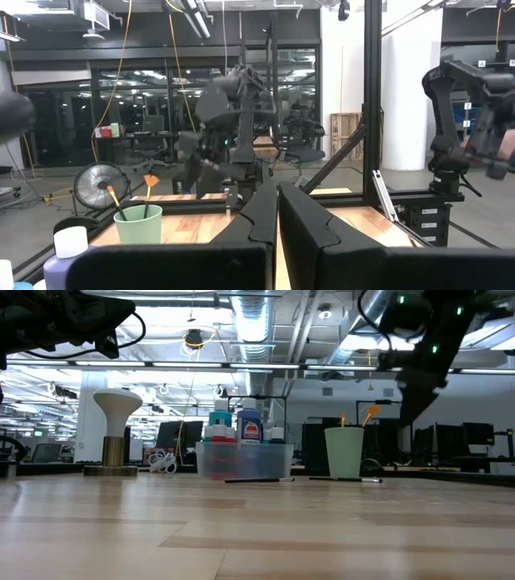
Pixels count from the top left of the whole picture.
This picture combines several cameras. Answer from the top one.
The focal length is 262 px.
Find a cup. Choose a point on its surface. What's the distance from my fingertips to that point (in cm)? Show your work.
Where the fingertips would meet: pixel (283, 192), depth ≈ 11.0 cm
Cup: pixel (138, 224), depth ≈ 45.3 cm
Forward = object depth - fingertip depth = 45.3 - 11.0 = 34.3 cm
Right of the fingertips ≈ -22.1 cm
Down from the fingertips ≈ 11.5 cm
Distance = √(forward² + right² + down²) = √(34.3² + (-22.1)² + 11.5²) = 42.4 cm
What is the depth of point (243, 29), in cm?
401.5
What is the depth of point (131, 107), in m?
4.144
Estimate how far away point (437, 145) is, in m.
0.769
